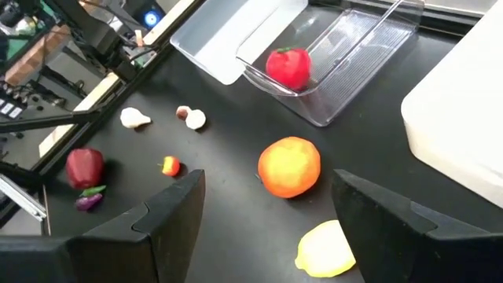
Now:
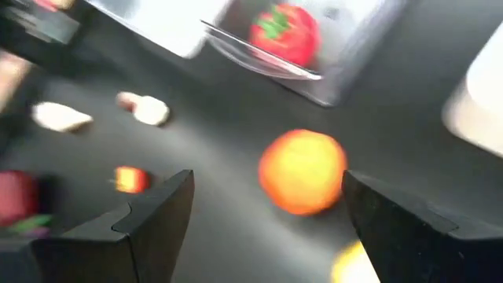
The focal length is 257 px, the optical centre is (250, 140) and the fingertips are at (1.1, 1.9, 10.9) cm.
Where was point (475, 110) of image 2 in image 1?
[411, 131]
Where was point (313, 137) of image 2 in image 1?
[297, 141]
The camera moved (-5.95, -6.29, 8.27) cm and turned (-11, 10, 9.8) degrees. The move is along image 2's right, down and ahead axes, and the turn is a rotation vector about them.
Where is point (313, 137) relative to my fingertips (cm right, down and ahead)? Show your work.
In image 1: (297, 141)
Lens distortion: small
Corrected for the turn = (297, 141) rotated by (11, -10, -9.8) degrees = (247, 87)
Parallax in x = 247 - 313 = -66 px
Pixels from centre = 247 - 250 = -3 px
Depth = (focal length · move right - pixels from centre · move ahead) / parallax = (257 · (-5.95) - (-3) · 8.27) / (-66) = (-1529.15 - (-24.81)) / (-66) = -1504.34 / (-66) = 22.8 cm
Right of the camera = (x - centre x) · depth / focal length = (313 - 250) · 22.8 / 257 = 5.6 cm
Down from the camera = (y - centre y) · depth / focal length = (137 - 140) · 22.8 / 257 = -0.3 cm
From the fingertips = (right, down, depth) - fingertips = (5.6, -0.3, 22.8) - (1.1, 1.9, 10.9) = (4.5, -2.2, 11.9) cm
Between the fingers? no
